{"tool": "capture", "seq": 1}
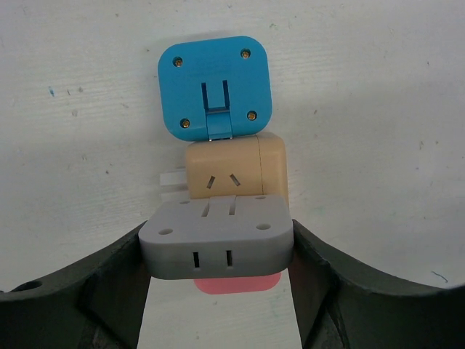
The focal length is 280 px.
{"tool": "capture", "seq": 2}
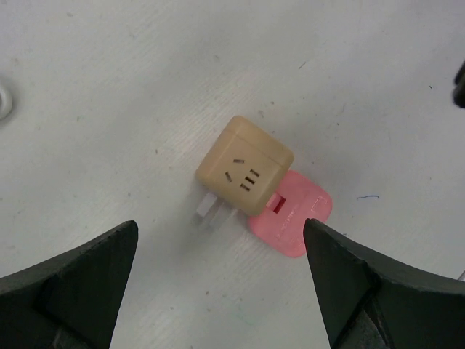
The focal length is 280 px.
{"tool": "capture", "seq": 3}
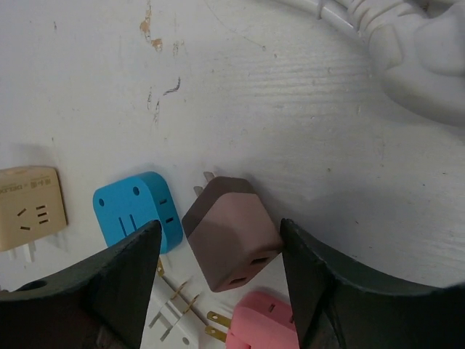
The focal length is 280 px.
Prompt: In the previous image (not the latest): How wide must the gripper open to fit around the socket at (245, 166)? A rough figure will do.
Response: 55 mm

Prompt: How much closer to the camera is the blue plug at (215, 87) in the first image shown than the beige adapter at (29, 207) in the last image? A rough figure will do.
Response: 64 mm

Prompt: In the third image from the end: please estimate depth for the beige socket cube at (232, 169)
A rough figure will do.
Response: 158 mm

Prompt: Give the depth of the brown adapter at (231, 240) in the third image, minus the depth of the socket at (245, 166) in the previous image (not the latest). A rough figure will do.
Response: -76 mm

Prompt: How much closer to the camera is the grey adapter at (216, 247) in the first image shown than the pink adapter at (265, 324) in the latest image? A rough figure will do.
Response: 49 mm

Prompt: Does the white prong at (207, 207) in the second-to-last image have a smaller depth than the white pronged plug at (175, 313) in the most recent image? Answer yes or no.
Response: no

